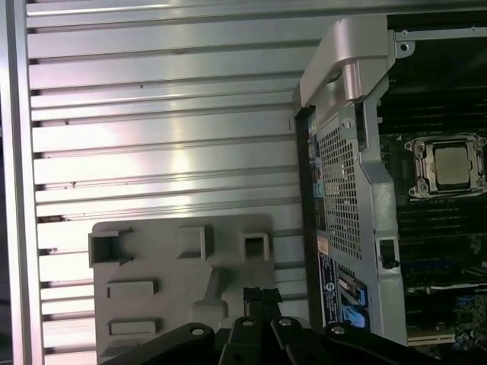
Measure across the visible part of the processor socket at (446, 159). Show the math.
Physical size ≈ 7.2 cm
Opposite edges: (445, 136), (448, 195)
Size in the image = √((448 − 445)² + (195 − 136)²) = 59 px
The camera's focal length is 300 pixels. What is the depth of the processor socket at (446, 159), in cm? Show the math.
Depth = focal length × physical size ÷ size in the image = 300 × 7.2 ÷ 59 = 36.6 cm
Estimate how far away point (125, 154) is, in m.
0.373
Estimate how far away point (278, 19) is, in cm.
38.2
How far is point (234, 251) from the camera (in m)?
0.364
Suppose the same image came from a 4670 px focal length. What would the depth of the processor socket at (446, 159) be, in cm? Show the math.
Depth = focal length × physical size ÷ size in the image = 4670 × 7.2 ÷ 59 = 569.9 cm
